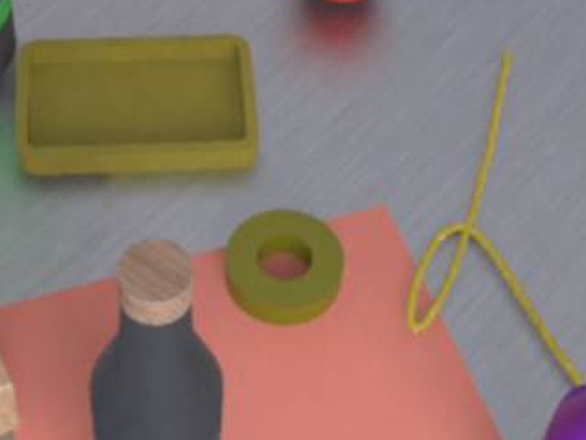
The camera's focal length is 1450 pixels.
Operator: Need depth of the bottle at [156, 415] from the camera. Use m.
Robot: 0.616
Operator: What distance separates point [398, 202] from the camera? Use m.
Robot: 0.884
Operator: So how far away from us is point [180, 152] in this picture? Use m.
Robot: 0.872
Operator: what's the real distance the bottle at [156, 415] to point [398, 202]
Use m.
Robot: 0.309
